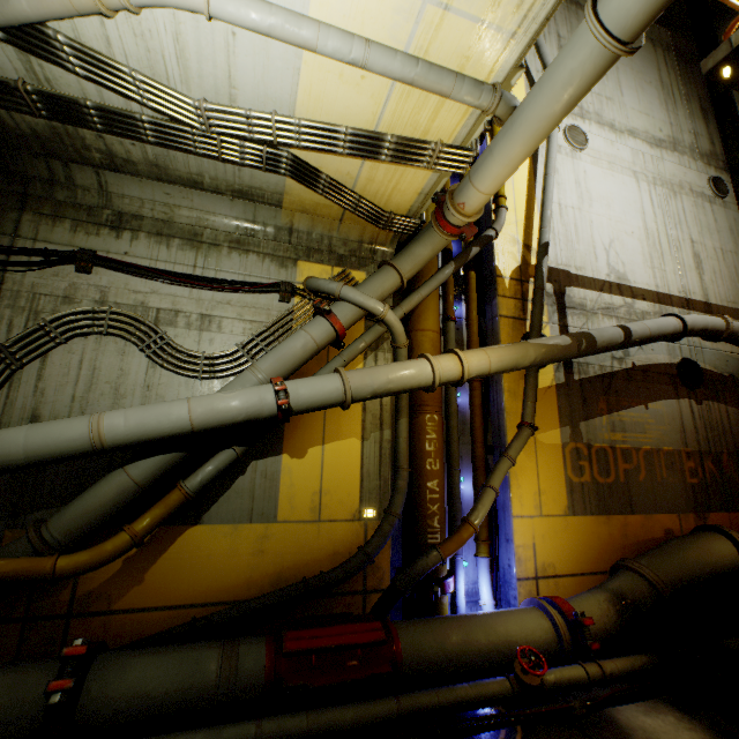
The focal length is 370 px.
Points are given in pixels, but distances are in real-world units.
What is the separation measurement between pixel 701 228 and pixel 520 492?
10.3 metres

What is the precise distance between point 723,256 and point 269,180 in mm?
13145

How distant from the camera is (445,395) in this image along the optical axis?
7258mm

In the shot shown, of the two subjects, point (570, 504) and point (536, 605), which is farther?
point (570, 504)

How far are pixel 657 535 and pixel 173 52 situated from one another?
37.6 feet

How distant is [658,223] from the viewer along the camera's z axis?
10.4 metres

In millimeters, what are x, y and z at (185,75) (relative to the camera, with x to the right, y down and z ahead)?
(-2122, -3386, 4258)

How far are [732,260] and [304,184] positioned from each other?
1305cm

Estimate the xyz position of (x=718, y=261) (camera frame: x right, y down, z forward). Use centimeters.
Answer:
(1026, -317, 1085)

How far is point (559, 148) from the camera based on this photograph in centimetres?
980

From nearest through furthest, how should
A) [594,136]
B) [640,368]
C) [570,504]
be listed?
[570,504] < [640,368] < [594,136]

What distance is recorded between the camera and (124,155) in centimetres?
540

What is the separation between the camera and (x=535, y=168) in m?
9.34

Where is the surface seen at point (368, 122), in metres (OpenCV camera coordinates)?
(-0.01, -3.20, 4.80)

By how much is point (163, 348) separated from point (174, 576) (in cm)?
329

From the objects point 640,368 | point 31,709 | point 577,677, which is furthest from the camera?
point 640,368

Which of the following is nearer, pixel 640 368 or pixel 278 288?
pixel 278 288

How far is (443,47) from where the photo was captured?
3914 millimetres

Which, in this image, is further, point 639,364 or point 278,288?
point 639,364

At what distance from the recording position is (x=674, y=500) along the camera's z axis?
8.23 meters

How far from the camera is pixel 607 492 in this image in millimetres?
7715

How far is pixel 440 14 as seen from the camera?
362 cm

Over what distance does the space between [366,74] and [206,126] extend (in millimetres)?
2133
